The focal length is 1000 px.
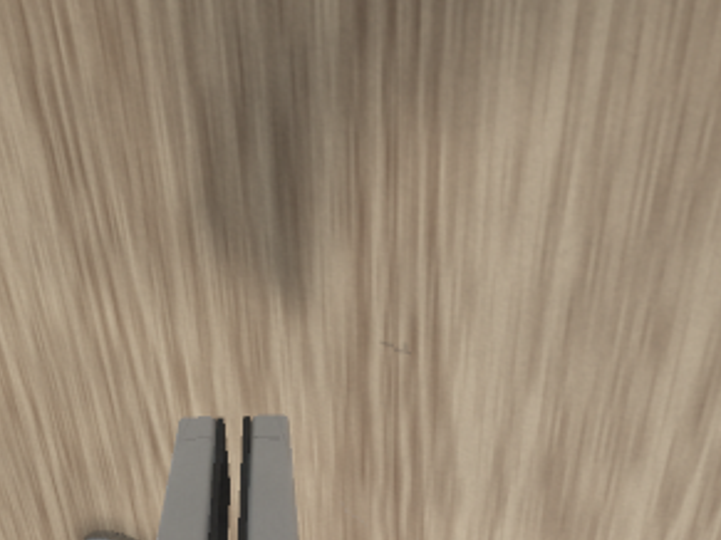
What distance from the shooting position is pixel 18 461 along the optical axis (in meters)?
0.174

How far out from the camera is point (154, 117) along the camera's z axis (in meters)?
0.118

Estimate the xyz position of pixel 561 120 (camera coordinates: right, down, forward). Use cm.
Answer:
(2.0, -1.5, 10.1)

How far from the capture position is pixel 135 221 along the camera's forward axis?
0.426ft

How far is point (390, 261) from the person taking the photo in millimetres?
119

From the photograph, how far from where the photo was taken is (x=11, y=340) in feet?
0.506

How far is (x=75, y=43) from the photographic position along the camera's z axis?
11.5 cm

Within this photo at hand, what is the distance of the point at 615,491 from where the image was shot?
0.130m

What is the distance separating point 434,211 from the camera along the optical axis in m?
0.113

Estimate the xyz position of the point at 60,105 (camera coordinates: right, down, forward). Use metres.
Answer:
(-0.037, -0.020, 0.122)

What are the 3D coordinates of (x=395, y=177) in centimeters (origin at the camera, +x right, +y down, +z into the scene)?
(0.4, -1.0, 11.2)

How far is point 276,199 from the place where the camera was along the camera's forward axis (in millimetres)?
120
